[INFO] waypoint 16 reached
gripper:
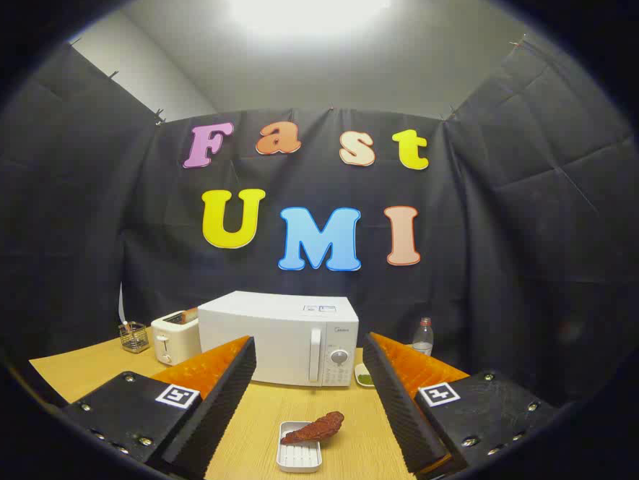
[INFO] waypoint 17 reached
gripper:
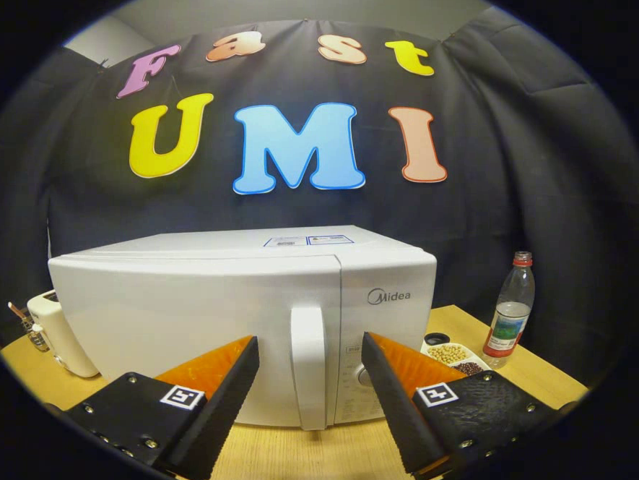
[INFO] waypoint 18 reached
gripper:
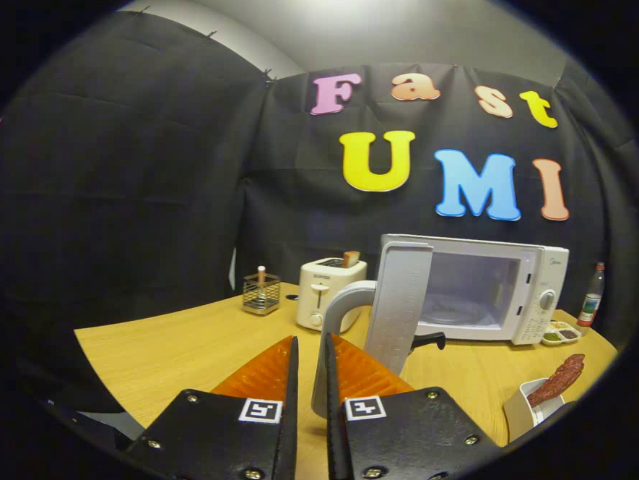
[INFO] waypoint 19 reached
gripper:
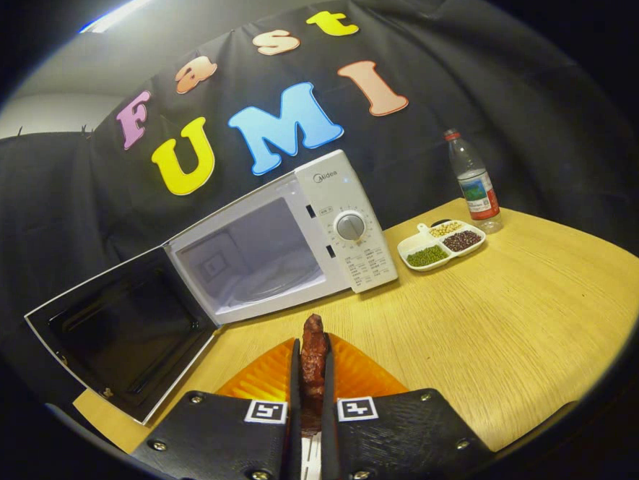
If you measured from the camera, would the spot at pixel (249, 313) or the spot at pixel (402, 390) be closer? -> Pretty sure it's the spot at pixel (402, 390).
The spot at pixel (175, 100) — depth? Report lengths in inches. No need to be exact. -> It's roughly 28 inches from the lens.
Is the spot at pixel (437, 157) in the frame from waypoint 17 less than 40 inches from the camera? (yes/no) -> yes
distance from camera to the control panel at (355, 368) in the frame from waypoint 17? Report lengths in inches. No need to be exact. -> The control panel at (355, 368) in the frame from waypoint 17 sits about 6 inches away.
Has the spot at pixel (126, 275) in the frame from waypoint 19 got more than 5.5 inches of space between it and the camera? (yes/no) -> yes
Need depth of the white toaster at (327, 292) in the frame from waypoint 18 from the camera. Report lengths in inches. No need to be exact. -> About 17 inches.
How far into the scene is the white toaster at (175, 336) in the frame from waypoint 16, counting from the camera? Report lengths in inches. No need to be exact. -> That's 19 inches.
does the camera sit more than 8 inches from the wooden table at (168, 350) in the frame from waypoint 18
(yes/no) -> yes
